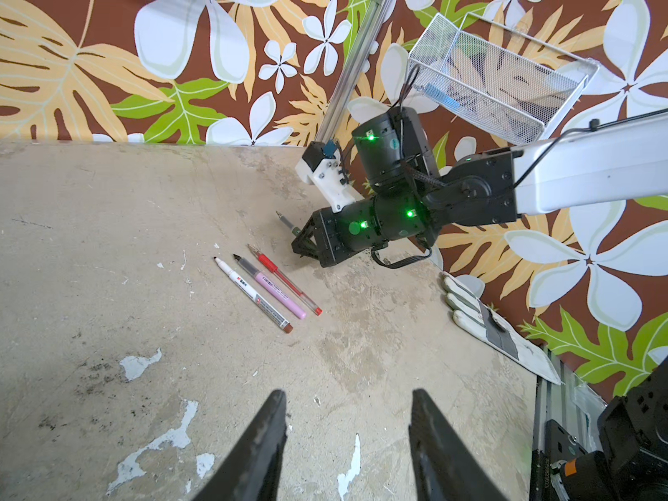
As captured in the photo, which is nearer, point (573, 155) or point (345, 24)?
point (573, 155)

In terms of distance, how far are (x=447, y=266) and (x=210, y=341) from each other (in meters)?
0.571

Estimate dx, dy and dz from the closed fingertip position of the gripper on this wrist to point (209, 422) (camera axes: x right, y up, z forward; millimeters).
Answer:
(-111, -88, 153)

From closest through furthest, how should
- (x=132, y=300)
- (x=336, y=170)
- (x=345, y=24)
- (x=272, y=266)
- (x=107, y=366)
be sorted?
(x=107, y=366) → (x=132, y=300) → (x=336, y=170) → (x=272, y=266) → (x=345, y=24)

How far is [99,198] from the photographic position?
1.176ft

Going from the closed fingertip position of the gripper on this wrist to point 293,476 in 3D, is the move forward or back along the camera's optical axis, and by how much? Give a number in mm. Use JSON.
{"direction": "forward", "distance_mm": 151}

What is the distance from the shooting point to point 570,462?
347 mm

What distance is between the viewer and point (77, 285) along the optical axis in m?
0.279

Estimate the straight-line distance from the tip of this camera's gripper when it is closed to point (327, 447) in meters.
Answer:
0.219

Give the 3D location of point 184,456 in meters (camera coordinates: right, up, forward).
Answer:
(-0.115, -0.150, 0.226)

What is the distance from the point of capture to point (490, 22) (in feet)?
1.707

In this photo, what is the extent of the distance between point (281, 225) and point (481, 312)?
16.95 inches

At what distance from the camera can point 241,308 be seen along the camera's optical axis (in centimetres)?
33.7

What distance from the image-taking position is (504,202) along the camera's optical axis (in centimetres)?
23.9

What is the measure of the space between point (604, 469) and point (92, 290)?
1.882ft

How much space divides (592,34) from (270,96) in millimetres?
592

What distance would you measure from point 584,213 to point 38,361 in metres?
0.758

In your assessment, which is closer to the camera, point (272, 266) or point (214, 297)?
point (214, 297)

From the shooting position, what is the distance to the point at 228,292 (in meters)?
0.345

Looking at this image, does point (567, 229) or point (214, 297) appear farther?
point (567, 229)

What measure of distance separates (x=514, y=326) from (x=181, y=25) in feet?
2.704

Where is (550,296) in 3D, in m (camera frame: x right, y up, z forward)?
(0.454, -0.090, 0.566)

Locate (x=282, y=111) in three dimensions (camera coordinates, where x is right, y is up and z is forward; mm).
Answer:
(-120, 306, 667)

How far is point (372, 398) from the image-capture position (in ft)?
1.080

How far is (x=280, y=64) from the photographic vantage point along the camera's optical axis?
22.98 inches

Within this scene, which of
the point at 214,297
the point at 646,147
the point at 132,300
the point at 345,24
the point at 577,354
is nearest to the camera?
the point at 646,147

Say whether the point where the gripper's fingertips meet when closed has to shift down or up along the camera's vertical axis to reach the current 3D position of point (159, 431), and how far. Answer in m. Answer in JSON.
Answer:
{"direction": "down", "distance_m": 0.084}
